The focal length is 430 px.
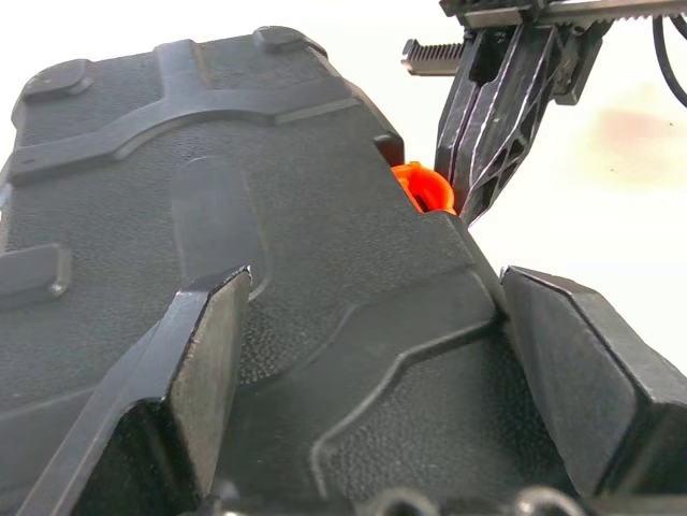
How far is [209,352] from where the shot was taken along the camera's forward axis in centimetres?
7.3

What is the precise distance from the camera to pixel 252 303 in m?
0.106

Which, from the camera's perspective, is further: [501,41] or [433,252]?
[501,41]

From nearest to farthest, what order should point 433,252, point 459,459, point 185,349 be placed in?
point 185,349, point 459,459, point 433,252

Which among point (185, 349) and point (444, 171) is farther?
point (444, 171)

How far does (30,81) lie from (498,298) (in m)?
0.176

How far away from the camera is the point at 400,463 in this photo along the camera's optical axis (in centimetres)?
8.7

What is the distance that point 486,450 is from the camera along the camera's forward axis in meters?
0.088

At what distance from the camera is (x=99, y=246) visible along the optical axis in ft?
0.378

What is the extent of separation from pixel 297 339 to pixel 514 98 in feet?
0.349

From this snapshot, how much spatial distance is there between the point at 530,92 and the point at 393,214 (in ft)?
0.211

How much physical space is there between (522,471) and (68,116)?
17.1 centimetres

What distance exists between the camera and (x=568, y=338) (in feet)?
0.240

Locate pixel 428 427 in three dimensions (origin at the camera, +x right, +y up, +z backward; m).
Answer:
(0.018, -0.036, -0.090)

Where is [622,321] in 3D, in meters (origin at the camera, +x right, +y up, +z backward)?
(0.047, -0.011, -0.070)

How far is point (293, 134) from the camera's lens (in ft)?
0.458

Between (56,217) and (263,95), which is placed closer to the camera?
(56,217)

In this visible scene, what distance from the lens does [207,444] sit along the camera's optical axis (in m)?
0.071

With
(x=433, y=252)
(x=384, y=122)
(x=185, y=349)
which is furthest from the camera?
(x=384, y=122)

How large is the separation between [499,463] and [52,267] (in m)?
0.117

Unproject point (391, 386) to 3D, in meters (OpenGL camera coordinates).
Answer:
(0.011, -0.028, -0.094)

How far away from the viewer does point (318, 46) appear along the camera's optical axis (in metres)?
0.166

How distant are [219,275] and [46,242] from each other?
0.060m
